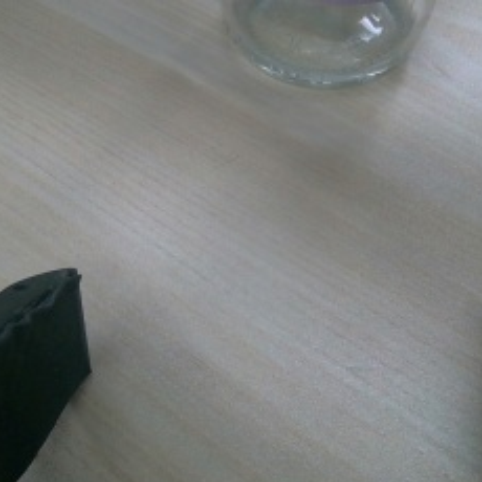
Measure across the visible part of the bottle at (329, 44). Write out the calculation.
True size ~ 5.5 cm
Endpoints: (237, 44), (413, 44)
Size in pixels = 413 - 237 = 176 px
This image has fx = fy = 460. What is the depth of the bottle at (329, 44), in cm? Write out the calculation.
Depth = focal length * true size / size in pixels = 460 * 5.5 / 176 = 14.4 cm
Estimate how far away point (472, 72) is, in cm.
13.9
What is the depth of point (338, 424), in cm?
9.3
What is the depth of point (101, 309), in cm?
10.4
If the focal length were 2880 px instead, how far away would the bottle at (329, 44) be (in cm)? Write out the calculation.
Depth = focal length * true size / size in pixels = 2880 * 5.5 / 176 = 90.0 cm
